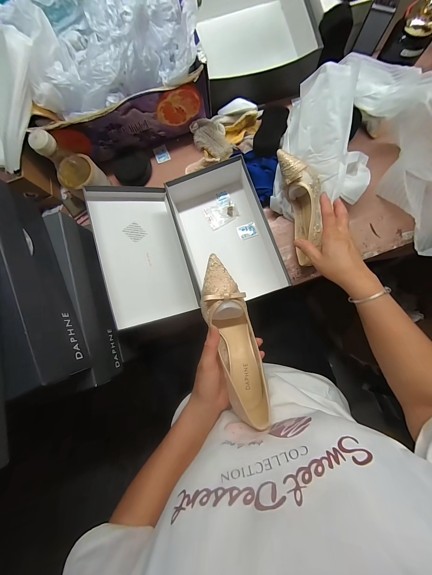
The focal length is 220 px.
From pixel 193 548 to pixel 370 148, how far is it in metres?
0.776

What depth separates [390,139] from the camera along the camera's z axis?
21.00 inches

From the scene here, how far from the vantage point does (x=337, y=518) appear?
169 mm

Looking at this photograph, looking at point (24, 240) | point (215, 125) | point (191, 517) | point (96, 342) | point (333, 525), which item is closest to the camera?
point (333, 525)

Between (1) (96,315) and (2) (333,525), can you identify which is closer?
(2) (333,525)

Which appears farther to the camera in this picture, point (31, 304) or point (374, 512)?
point (31, 304)

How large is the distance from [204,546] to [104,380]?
0.850 ft

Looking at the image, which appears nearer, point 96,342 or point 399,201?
point 96,342

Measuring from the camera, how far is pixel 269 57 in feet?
2.236

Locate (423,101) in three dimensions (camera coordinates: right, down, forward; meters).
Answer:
(0.342, -0.308, 0.370)

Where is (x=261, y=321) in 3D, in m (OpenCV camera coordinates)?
(0.105, 0.078, 0.515)

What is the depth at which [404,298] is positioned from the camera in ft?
3.376

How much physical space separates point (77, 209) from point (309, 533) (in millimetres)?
712

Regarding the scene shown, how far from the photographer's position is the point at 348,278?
0.351 metres

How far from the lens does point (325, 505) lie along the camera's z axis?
179mm

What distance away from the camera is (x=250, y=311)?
1.694 feet

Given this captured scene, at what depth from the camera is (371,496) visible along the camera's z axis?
6.99 inches

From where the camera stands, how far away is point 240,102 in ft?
1.700

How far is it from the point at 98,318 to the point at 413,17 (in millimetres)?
812

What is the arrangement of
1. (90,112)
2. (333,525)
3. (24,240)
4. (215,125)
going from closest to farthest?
1. (333,525)
2. (24,240)
3. (90,112)
4. (215,125)

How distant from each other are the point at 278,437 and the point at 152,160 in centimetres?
64.6

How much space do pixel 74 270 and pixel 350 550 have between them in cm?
45.3

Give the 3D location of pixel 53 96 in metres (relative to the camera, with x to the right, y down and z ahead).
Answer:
(-0.331, -0.389, 0.457)
